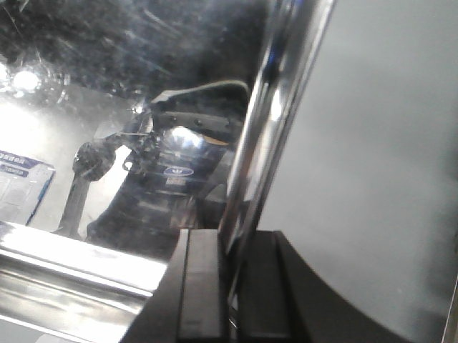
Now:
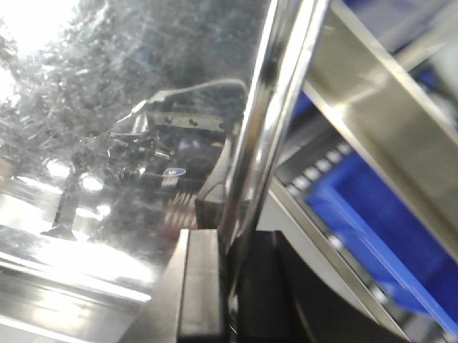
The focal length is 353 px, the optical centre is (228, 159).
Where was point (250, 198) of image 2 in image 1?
[251, 198]
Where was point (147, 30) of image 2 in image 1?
[150, 28]
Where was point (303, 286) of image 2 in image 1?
on the gripper
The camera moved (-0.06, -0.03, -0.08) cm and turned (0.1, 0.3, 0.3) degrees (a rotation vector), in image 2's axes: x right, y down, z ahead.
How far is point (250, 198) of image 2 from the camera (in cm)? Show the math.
Same point in image 1: (251, 198)
Lens distortion: small
Without the rotation = (251, 198) rotated by (-0.1, -0.3, -0.3) degrees = (249, 198)
Parallax in x = 249 - 250 = -1 px, too small to triangulate
Estimated depth ≈ 11.0 cm
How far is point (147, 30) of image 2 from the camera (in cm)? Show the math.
Same point in image 1: (150, 28)
Lens distortion: small
Without the rotation = (150, 28) rotated by (-0.1, -0.3, -0.3) degrees = (147, 29)
Parallax in y = 29 - 30 = -1 px, too small to triangulate
Estimated depth ≈ 13.4 cm
